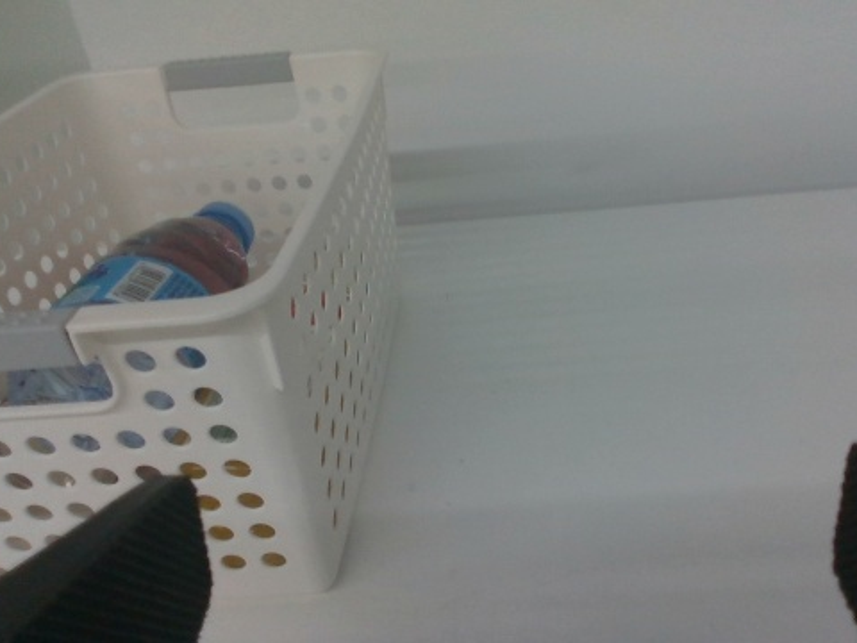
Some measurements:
what sideways move puts the gripper in line with the dustbin seen at (x=318, y=306) (m)? Roughly is fine. Reply in plain English.
Probably 0.06 meters to the left.
How far is the bottle seen at (x=158, y=268) laterally from where the fingertips are (m)? Roughly is fine. Reply in plain English.
Probably 0.13 meters to the left.
How far in front of the tool tip does the dustbin seen at (x=318, y=306) sit along the tool axis, ignoring sideways offset (m)? Roughly is fine. Reply in plain English.
Approx. 0.16 meters.
